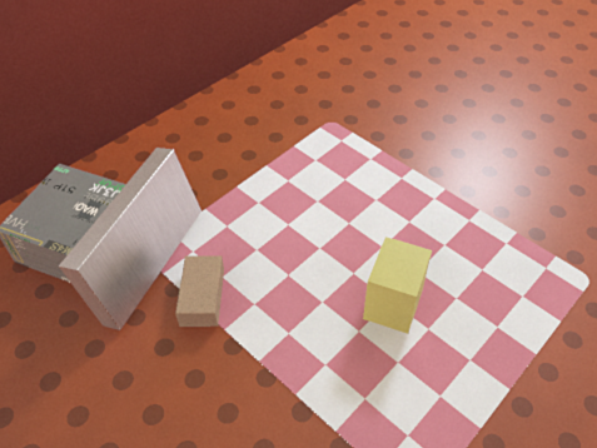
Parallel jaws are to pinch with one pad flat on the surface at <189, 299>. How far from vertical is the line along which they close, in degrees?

~0 degrees

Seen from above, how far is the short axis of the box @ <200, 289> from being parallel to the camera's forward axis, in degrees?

~90 degrees

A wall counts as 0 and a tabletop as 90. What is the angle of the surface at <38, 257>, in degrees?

~0 degrees

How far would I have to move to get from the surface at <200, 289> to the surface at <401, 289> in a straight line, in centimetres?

~17.6 cm

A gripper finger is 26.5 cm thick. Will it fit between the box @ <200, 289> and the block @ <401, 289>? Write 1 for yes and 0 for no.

0

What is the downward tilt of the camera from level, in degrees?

~50 degrees

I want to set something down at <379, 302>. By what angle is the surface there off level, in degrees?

~90 degrees

